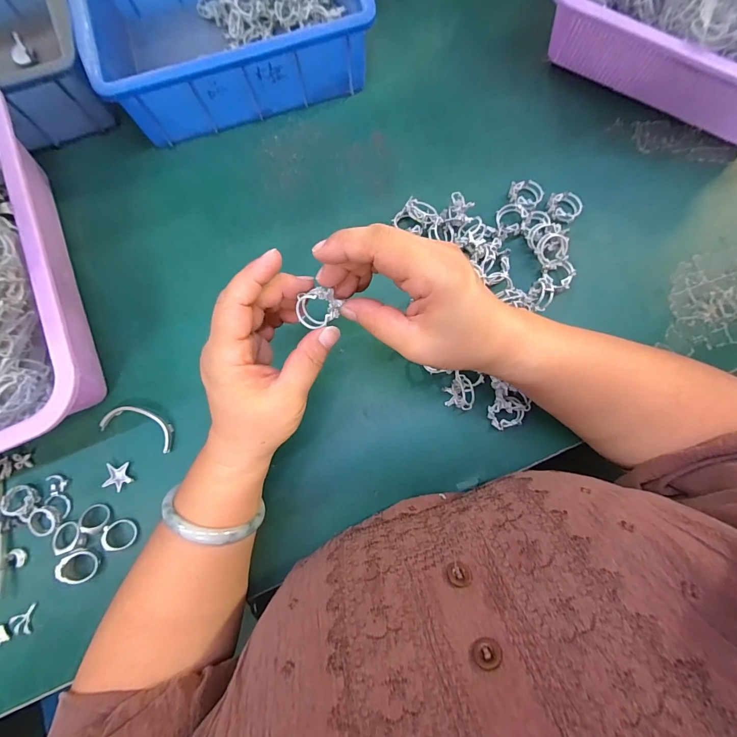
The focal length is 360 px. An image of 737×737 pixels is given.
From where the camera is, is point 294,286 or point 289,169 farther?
point 289,169

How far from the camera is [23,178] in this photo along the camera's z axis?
0.28 meters

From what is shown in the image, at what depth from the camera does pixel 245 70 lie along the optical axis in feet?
1.04

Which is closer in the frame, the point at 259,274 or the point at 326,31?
the point at 259,274

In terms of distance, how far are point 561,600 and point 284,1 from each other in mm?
524

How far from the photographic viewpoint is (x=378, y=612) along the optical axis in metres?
0.19

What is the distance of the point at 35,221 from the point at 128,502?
0.23m

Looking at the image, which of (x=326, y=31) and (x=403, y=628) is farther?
(x=326, y=31)

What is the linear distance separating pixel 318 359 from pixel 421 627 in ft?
0.51

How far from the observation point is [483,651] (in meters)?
0.17

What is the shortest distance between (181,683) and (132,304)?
0.30 metres

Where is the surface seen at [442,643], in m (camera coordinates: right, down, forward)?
(0.035, 0.130, 0.171)

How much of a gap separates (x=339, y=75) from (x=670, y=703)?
0.48 meters

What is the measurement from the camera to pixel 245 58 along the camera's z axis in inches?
12.16

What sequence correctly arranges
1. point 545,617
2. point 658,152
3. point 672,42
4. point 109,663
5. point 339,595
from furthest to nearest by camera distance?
point 658,152 → point 672,42 → point 109,663 → point 339,595 → point 545,617

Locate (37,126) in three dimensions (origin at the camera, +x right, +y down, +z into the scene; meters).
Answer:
(-0.312, -0.228, 0.343)

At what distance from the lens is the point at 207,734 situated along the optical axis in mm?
175

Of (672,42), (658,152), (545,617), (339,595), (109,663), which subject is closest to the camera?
(545,617)

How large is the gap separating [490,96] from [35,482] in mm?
557

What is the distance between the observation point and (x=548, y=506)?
0.698 ft

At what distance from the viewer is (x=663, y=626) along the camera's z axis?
0.502 ft

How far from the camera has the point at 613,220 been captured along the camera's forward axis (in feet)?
1.10

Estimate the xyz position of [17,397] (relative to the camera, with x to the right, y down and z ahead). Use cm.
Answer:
(-25.5, 2.1, 26.4)
